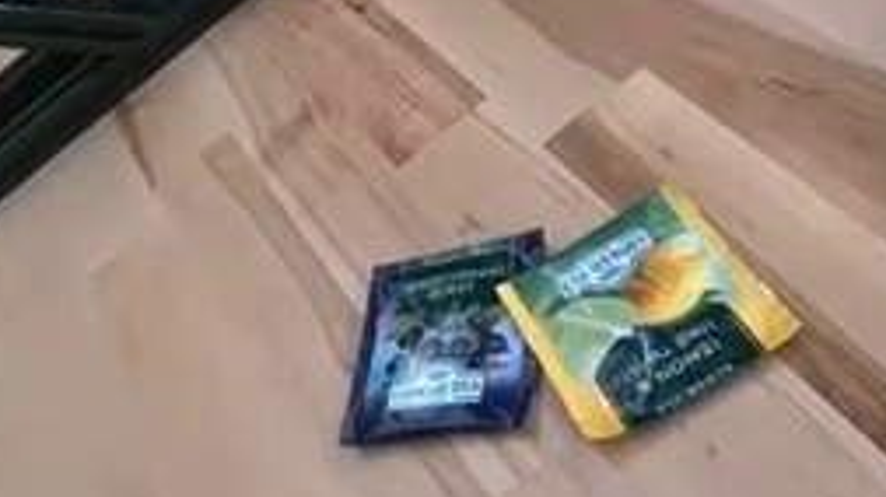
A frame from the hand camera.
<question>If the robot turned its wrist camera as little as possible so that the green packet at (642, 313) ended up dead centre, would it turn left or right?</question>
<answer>Right.</answer>
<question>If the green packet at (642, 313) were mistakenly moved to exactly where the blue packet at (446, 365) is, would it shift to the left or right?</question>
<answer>Left.</answer>
